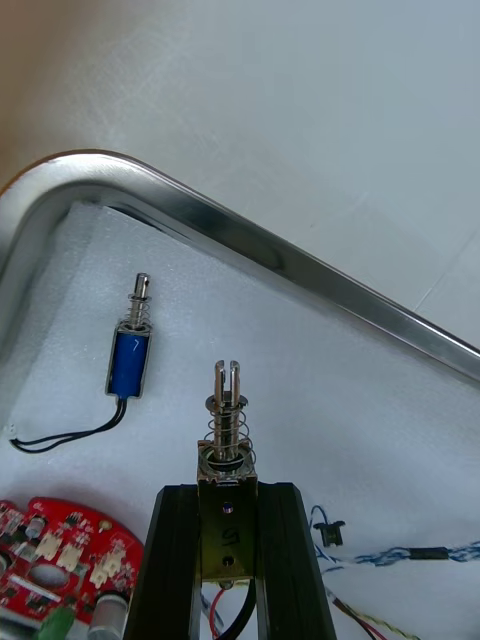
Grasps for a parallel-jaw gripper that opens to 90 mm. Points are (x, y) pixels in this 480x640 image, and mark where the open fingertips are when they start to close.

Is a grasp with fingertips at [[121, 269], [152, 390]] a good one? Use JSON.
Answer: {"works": false, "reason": "slips"}

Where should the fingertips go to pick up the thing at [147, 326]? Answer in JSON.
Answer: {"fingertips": [[84, 349], [174, 371]]}

